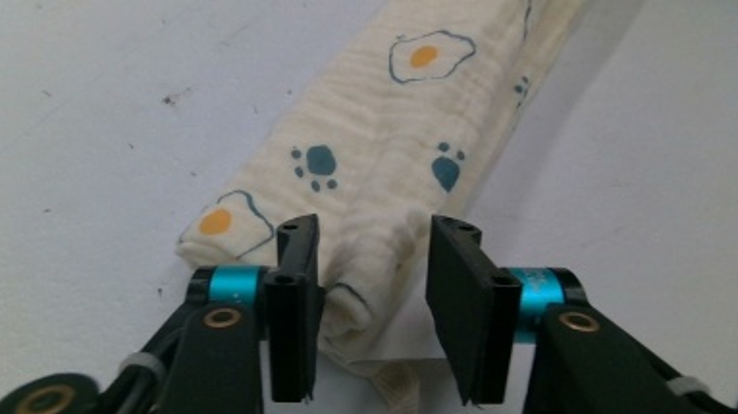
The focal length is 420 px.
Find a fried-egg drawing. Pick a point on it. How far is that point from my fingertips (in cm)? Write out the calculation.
Where the fingertips would meet: at (369, 258), depth ≈ 11.4 cm
Fried-egg drawing: at (428, 56), depth ≈ 14.6 cm
Ahead = object depth - fingertip depth = 14.6 - 11.4 = 3.2 cm
Right of the fingertips ≈ 2.4 cm
Down from the fingertips ≈ -6.9 cm
Straight-line distance = √(ahead² + right² + down²) = √(3.2² + 2.4² + (-6.9)²) = 8.0 cm
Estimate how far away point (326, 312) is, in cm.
9.7
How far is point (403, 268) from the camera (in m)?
0.107
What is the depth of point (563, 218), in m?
0.146
